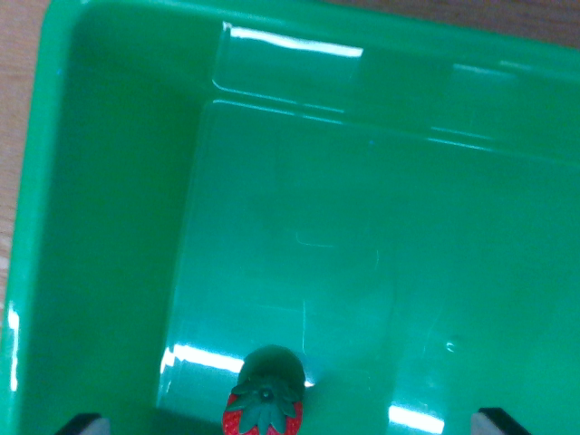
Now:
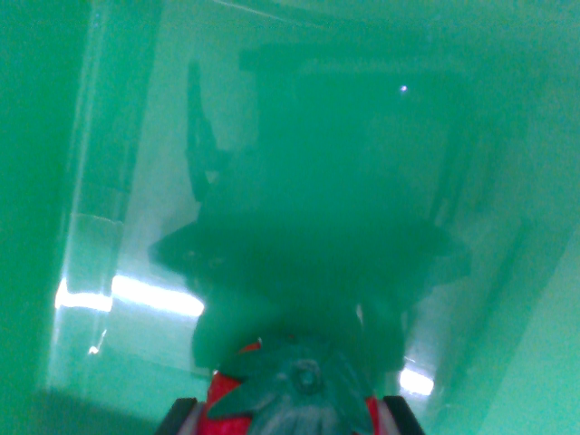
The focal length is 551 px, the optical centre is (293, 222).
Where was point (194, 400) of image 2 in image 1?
on the gripper
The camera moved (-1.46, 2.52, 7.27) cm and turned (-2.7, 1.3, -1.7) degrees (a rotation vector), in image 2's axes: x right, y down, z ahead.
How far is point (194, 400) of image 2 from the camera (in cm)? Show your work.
Match in image 1: it moves with the camera, so can't triangulate
Estimated depth ≈ 14.5 cm
